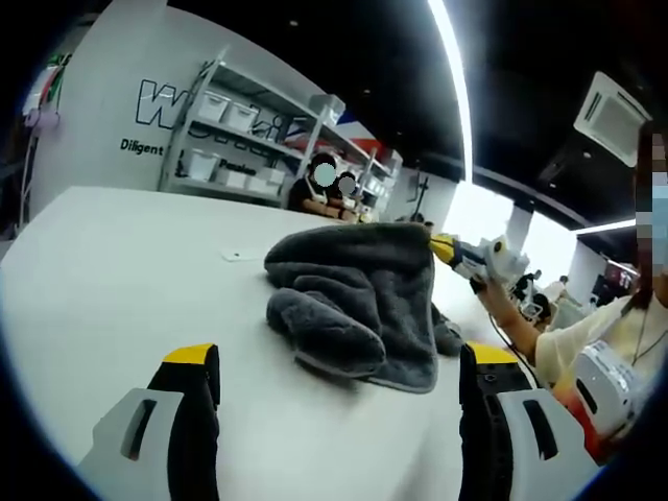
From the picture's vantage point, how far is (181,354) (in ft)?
0.262

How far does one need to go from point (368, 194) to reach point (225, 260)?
5217 millimetres

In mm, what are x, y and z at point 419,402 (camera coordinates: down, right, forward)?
(154, 83, 176)

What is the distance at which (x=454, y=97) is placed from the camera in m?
2.331

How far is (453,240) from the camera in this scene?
372 mm

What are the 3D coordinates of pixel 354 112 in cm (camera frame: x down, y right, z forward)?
(-271.0, 31.9, 371.7)

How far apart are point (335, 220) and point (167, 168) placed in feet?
6.129

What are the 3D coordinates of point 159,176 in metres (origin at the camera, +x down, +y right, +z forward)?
(-0.793, -1.917, 1.696)

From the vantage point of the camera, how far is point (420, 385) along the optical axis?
0.197 metres

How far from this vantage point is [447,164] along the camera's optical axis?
17.751ft

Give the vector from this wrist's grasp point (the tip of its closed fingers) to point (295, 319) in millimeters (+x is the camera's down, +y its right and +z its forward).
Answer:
(16, -38, 80)

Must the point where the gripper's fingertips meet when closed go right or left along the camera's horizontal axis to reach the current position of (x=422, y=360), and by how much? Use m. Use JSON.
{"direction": "right", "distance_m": 0.102}

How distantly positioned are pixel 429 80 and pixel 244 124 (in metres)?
2.435

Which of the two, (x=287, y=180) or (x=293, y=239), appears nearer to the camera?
(x=293, y=239)

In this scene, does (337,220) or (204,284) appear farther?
(337,220)

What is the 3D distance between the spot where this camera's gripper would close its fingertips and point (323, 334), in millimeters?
70

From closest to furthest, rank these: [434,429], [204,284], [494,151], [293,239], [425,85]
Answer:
[434,429]
[204,284]
[293,239]
[425,85]
[494,151]

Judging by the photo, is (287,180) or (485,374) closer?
(485,374)

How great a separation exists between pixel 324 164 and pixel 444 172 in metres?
5.340

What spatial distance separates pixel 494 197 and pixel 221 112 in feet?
21.290

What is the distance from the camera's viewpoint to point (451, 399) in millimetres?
185

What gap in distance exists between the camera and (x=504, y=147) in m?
3.099

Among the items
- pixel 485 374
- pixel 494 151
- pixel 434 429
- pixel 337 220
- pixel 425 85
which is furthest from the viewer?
pixel 494 151

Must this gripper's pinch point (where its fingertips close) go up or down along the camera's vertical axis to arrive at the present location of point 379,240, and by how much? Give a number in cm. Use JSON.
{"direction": "up", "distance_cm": 6.4}

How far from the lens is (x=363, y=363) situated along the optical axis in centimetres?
18.0

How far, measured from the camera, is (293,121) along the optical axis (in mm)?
2812

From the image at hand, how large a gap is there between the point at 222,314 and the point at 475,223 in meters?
6.514
